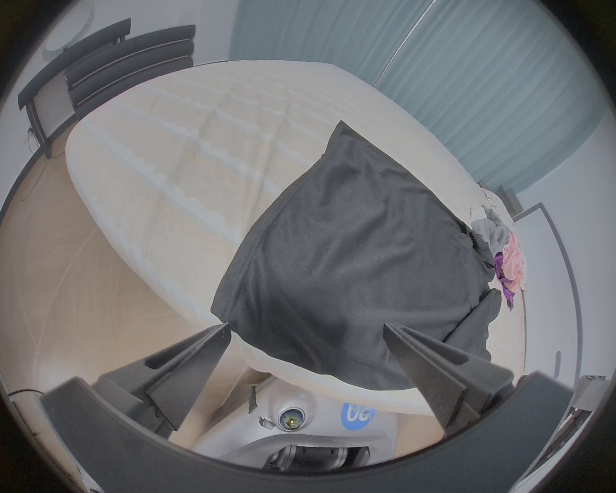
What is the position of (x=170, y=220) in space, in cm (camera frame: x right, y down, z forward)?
(-13.3, -2.5, 13.3)

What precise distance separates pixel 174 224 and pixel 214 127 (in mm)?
162

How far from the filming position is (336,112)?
1.102 ft

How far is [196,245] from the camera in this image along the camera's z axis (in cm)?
13.6

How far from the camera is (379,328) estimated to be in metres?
0.164

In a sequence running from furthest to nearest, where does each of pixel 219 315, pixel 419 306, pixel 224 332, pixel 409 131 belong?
pixel 409 131
pixel 419 306
pixel 219 315
pixel 224 332

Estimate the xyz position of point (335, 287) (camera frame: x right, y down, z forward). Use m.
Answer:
(0.028, 0.042, 0.165)

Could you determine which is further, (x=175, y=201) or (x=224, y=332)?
(x=175, y=201)

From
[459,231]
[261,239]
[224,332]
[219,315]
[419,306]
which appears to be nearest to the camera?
[224,332]

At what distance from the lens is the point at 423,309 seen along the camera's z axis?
7.77 inches

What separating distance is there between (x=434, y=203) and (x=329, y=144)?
27.6 cm

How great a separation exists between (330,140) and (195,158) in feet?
0.720

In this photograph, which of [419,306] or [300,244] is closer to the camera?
[300,244]

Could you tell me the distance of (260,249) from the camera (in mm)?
153

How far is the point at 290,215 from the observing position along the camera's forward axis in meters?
0.178

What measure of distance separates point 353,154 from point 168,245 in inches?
11.56

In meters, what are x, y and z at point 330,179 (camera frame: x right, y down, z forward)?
(0.033, -0.094, 0.221)

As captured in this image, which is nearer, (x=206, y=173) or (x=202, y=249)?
(x=202, y=249)

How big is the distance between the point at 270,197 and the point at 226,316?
128mm

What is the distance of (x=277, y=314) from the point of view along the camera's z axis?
13.6 cm

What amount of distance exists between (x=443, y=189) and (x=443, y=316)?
1.326 ft

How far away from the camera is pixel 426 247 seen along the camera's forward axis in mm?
249

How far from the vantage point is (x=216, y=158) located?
0.172 metres
